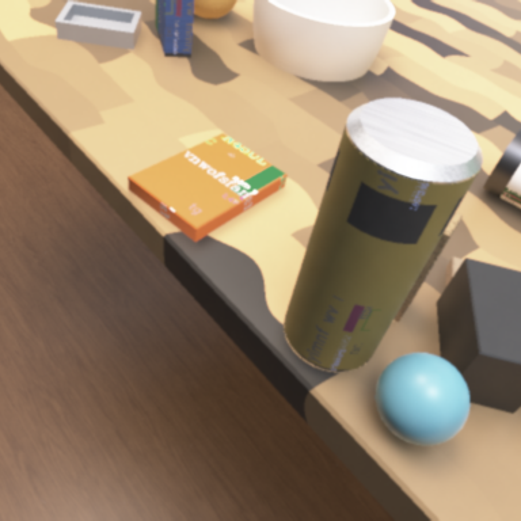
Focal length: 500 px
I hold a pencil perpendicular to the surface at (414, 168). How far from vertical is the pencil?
~45°

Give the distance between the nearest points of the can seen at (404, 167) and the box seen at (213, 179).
~75 millimeters

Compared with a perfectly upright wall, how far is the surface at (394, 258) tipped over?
~0°

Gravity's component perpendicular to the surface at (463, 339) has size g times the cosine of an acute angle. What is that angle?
~90°

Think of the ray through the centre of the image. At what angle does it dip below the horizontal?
~45°

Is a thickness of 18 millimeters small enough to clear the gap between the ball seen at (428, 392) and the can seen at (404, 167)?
no

